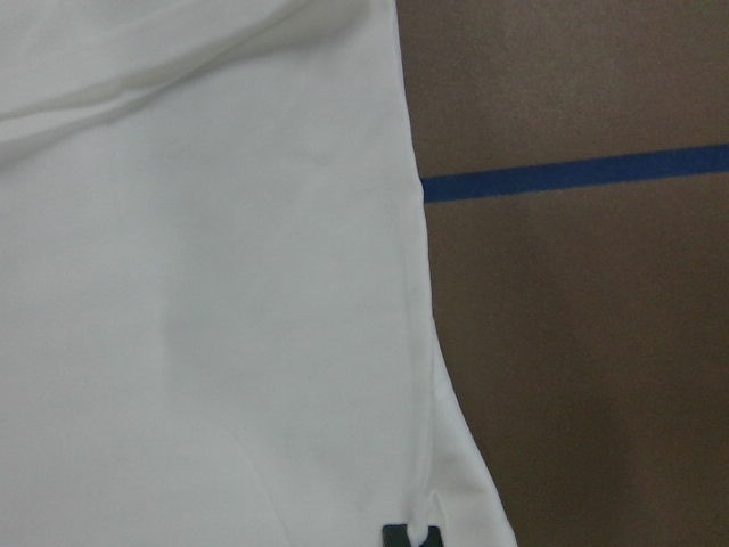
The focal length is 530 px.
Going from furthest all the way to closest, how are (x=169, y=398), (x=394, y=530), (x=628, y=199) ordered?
1. (x=169, y=398)
2. (x=628, y=199)
3. (x=394, y=530)

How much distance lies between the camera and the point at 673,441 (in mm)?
186

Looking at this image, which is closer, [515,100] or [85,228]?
[515,100]

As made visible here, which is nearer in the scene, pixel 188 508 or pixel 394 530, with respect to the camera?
pixel 394 530

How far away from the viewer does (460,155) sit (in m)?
0.203

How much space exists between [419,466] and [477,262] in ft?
0.253

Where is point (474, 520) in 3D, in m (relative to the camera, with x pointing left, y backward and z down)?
(-0.037, -0.179, 0.085)

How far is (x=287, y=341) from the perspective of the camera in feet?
0.676

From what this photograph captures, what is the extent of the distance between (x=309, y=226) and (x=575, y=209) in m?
0.101

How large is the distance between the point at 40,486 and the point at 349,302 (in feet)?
0.507

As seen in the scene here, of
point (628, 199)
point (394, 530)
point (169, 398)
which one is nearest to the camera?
point (394, 530)

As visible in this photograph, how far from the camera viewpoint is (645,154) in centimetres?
19.3

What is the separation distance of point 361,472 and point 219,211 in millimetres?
117

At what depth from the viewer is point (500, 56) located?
8.00 inches

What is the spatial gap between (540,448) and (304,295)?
0.344ft

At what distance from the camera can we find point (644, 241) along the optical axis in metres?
0.191

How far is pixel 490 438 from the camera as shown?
196 mm

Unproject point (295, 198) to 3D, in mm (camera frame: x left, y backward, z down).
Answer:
(28, -209, -29)

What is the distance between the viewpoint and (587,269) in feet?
0.636

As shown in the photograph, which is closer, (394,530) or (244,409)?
(394,530)

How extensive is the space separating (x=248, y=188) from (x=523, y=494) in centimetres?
15.7

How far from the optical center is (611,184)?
19.4 cm

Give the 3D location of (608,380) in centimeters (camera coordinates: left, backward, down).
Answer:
(-8.8, -19.1, 3.9)
